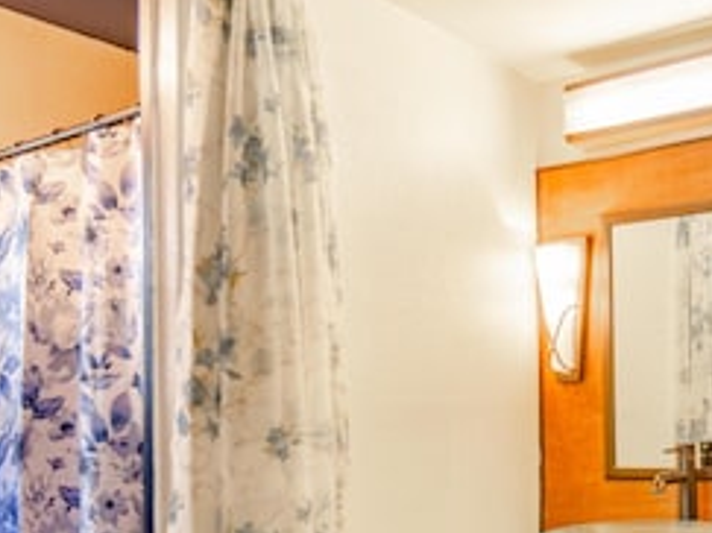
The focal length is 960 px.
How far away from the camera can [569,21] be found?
234 cm

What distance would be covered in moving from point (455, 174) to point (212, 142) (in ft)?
2.62

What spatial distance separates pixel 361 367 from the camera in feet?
6.84

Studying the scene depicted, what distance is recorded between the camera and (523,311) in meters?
2.55

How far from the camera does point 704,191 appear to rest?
2.34m

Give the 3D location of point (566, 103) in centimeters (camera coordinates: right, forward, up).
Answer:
(56, 252, 42)

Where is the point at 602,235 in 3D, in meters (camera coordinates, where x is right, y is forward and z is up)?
(0.65, 2.51, 0.08)

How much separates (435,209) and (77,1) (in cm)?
93

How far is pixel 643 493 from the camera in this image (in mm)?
2321

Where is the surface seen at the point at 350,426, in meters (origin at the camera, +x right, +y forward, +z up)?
(-0.01, 2.02, -0.34)

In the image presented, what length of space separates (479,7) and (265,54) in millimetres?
701

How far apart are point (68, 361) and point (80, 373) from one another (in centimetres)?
15

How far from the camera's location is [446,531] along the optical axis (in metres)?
2.21

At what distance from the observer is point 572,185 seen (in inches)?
102

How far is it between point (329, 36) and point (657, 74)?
2.60 feet

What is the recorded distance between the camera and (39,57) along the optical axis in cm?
315

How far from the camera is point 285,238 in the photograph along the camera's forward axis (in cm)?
173

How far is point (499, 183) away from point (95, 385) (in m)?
1.11

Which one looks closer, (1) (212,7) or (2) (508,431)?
(1) (212,7)

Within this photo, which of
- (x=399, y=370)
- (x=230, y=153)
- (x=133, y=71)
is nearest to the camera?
(x=230, y=153)

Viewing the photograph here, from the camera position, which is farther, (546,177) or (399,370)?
(546,177)

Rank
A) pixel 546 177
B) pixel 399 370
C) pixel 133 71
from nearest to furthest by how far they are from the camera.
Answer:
pixel 399 370, pixel 546 177, pixel 133 71

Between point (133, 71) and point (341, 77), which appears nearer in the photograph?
point (341, 77)
